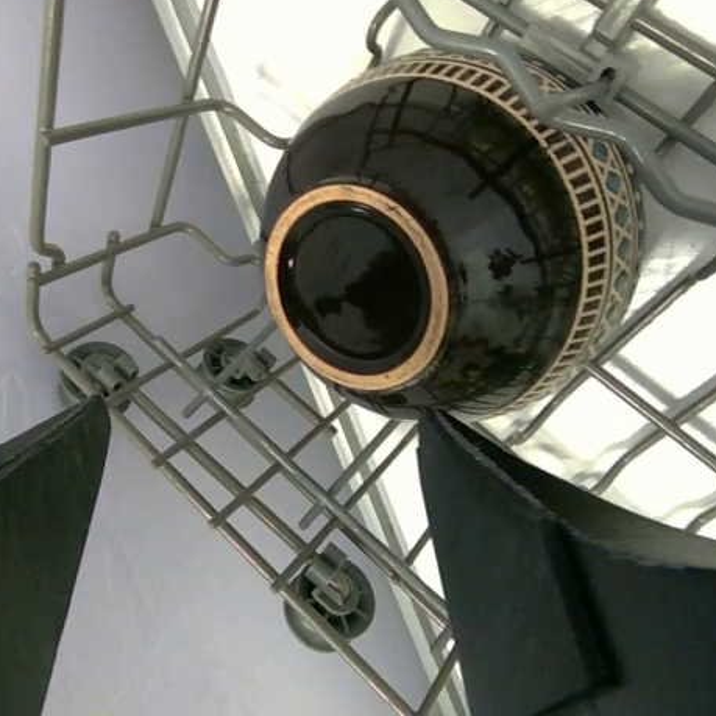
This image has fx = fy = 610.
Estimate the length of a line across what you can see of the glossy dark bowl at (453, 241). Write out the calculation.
Physical size ~ 9.3 cm
Opposite edges: (291, 144), (596, 350)
Size in pixels = sqrt((596 - 291)**2 + (350 - 144)**2) = 368 px
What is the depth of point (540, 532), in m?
0.08
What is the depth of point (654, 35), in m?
0.15
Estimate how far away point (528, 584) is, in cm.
7.9
